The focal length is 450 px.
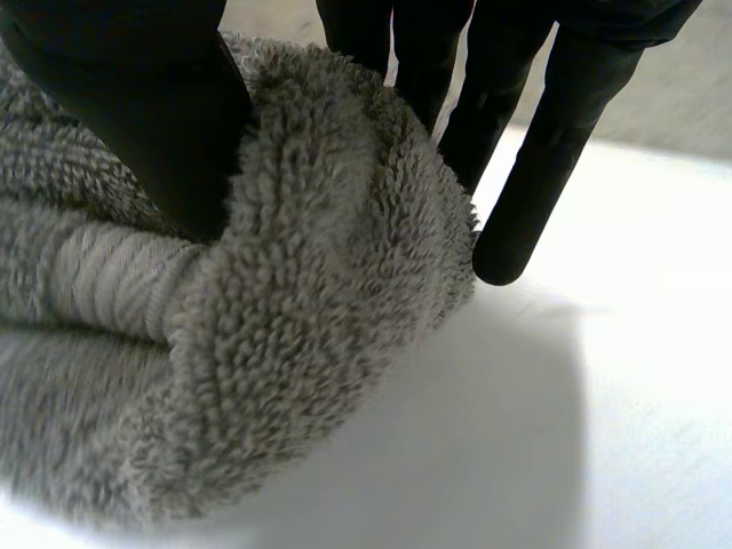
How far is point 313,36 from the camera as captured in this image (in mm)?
699

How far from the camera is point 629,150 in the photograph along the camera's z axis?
0.585 metres

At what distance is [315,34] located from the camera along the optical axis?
698 millimetres

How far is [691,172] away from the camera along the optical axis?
0.486m

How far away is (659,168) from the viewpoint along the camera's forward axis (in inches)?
18.41

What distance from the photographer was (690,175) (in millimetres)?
469

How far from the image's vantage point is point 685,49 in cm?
52.3

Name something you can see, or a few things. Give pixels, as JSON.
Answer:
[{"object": "towel", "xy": [297, 343]}]

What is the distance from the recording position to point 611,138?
23.18 inches

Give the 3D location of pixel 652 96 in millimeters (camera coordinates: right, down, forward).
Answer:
(360, -216, 552)

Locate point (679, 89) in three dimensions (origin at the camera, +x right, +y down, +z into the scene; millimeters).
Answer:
(384, -219, 539)
